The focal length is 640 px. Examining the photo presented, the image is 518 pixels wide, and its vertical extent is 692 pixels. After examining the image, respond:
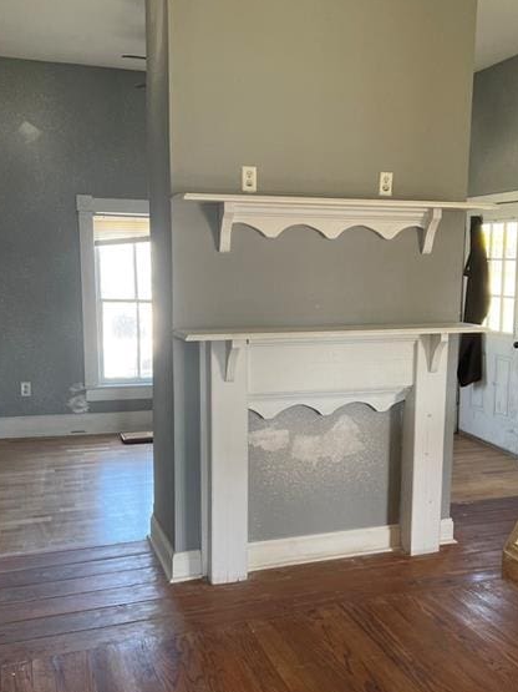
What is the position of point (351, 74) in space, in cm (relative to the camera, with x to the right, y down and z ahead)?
(40, -117, 278)

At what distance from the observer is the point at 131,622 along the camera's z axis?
2.44 m

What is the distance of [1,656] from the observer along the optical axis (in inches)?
88.1

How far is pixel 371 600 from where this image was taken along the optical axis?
2.61 metres

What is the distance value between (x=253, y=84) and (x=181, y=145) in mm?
403

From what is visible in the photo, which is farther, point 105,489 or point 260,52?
point 105,489

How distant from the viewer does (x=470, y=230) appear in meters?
5.06

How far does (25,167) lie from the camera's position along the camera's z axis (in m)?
4.89

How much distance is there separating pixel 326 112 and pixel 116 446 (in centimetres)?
305

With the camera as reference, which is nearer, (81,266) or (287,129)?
(287,129)

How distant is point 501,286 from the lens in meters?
4.84

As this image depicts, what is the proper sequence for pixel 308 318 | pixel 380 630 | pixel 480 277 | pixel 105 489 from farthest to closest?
pixel 480 277 > pixel 105 489 > pixel 308 318 > pixel 380 630

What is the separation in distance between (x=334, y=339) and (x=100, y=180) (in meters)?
3.05

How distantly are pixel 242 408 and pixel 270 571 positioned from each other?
2.56ft

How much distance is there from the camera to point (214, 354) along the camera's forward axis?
102 inches

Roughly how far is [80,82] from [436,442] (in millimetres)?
3810

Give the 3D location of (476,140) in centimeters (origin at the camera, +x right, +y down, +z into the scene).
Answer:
(167, -158, 493)

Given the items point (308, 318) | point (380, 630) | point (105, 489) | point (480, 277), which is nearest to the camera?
point (380, 630)

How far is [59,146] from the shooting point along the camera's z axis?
495 cm

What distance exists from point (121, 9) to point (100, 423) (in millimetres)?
3024

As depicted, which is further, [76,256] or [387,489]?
[76,256]

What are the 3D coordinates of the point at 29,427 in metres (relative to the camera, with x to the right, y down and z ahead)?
(-1.82, 0.64, 5.09)

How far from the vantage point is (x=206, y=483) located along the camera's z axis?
2700 mm
